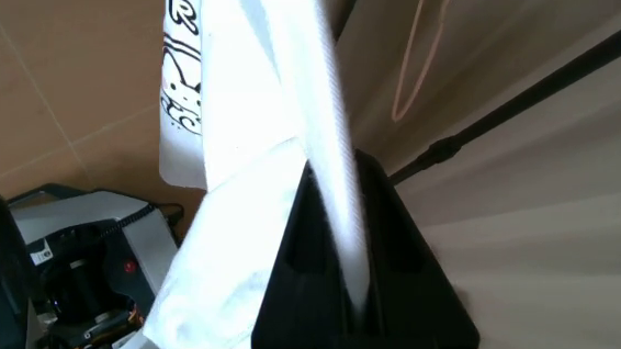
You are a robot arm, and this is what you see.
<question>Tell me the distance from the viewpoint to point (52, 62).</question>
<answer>1231 millimeters</answer>
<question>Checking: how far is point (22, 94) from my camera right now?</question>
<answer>1183 millimeters</answer>
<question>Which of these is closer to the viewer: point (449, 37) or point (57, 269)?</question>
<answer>point (449, 37)</answer>
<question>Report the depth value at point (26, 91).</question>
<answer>1189 millimeters</answer>
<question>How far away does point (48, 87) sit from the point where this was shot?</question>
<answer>1209 millimeters</answer>
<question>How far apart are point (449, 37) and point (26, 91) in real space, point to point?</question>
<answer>1326 millimeters</answer>
